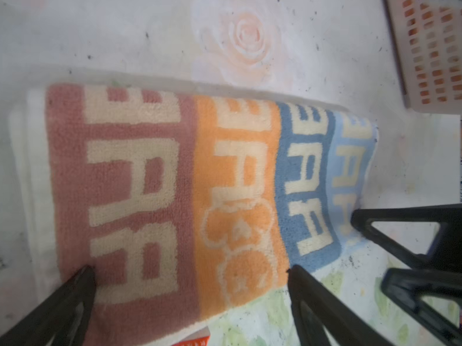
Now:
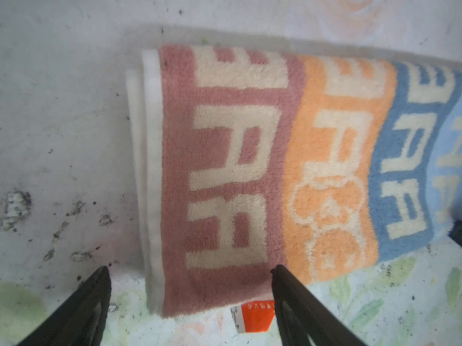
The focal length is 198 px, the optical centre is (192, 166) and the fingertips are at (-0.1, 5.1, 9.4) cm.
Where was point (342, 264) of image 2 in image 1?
[254, 285]
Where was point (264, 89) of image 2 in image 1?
[157, 123]
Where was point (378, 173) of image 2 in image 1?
[283, 194]
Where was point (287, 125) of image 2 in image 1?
[188, 154]
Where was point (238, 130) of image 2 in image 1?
[137, 162]
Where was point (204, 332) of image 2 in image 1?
out of view
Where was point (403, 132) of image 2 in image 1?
[297, 159]
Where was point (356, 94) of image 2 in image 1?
[247, 127]
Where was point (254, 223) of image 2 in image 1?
[165, 252]
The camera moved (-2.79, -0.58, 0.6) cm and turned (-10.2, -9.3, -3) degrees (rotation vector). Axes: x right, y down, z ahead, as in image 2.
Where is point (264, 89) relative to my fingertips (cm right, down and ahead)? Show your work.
Same point in image 1: (157, 123)
Lens distortion: small
Corrected for the turn = (157, 123) rotated by (10.2, 9.3, 3) degrees = (192, 84)
Parallax in x = 192 - 264 = -72 px
Pixels from centre = 192 - 192 = 0 px
Depth = (focal length × move right - pixels from centre × move ahead) / parallax = (198 × (-2.79) - 0 × 0.6) / (-72) = (-552.42 - 0) / (-72) = -552.42 / (-72) = 7.7 cm
Right of the camera ≈ 2.8 cm
Down from the camera ≈ -2.8 cm
Offset = (right, down, depth) - fingertips = (2.8, -2.8, 7.7) - (-0.1, 5.1, 9.4) = (2.9, -7.9, -1.7) cm
If I closed now, would that point be between the fingertips? no
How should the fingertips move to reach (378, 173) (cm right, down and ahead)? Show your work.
Same point in image 1: (283, 194)
Lens distortion: small
Corrected for the turn = (283, 194) rotated by (10.2, 9.3, 3) degrees = (323, 165)
Parallax in x = 323 - 378 = -55 px
Pixels from centre = 323 - 192 = 131 px
Depth = (focal length × move right - pixels from centre × move ahead) / parallax = (198 × (-2.79) - 131 × 0.6) / (-55) = (-552.42 - 78.6) / (-55) = -631.02 / (-55) = 11.5 cm
Right of the camera = (x - centre x) × depth / focal length = (378 - 192) × 11.5 / 198 = 10.8 cm
Down from the camera = (y - centre y) × depth / focal length = (173 - 166) × 11.5 / 198 = 0.4 cm
Offset = (right, down, depth) - fingertips = (10.8, 0.4, 11.5) - (-0.1, 5.1, 9.4) = (10.9, -4.7, 2.1) cm
If I closed now, would that point be between the fingertips? no
